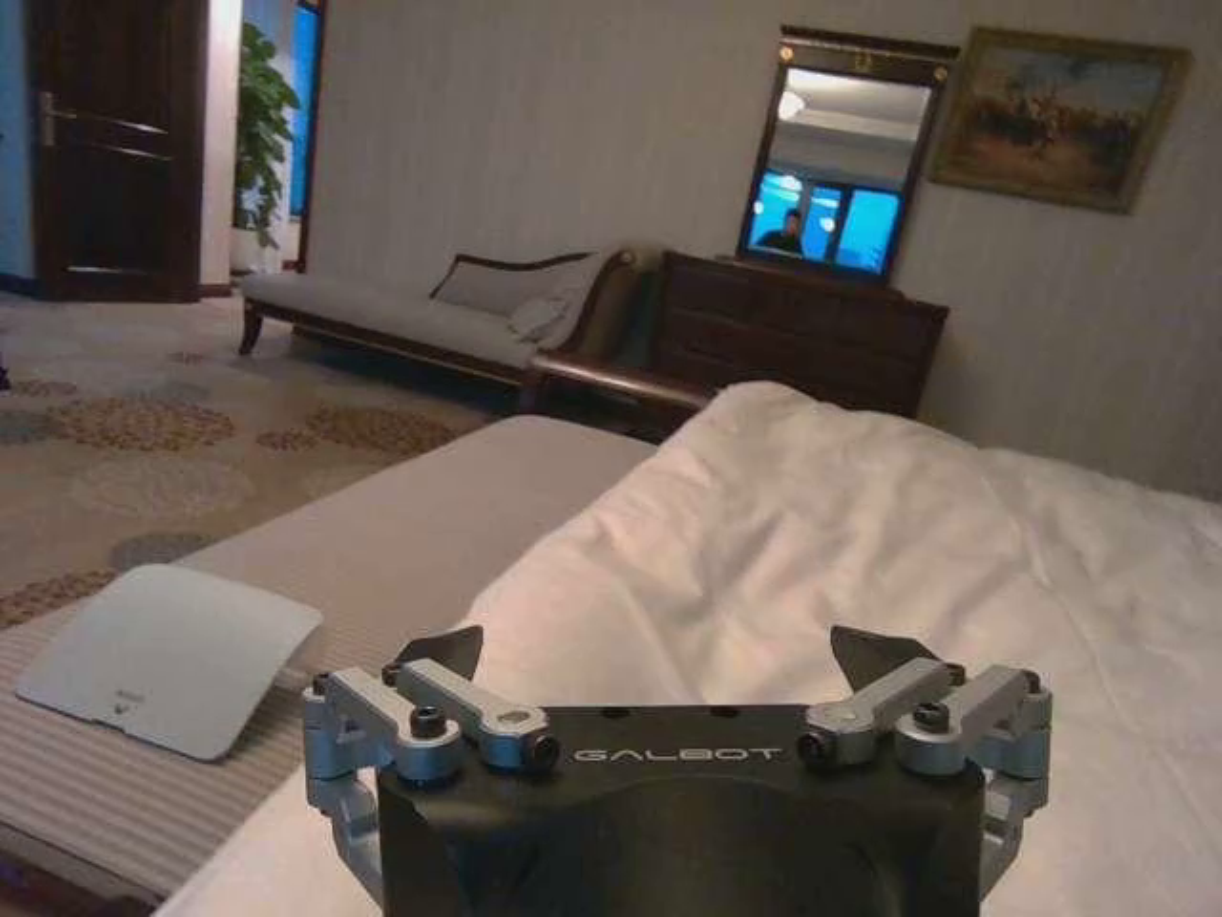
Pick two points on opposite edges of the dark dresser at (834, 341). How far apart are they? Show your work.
Physical size ~ 111.3 cm
Edges: (659, 313), (933, 357)
Size in the image = sqrt((933 - 659)**2 + (357 - 313)**2) = 278 px
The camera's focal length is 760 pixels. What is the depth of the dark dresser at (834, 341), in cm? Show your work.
Distance = focal length * physical size / size in the image = 760 * 111.3 / 278 = 304.3 cm
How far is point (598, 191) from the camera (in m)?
3.661
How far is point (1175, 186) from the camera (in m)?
3.035
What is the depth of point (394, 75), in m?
3.803
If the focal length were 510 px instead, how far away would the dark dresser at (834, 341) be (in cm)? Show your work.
Distance = focal length * physical size / size in the image = 510 * 111.3 / 278 = 204.2 cm
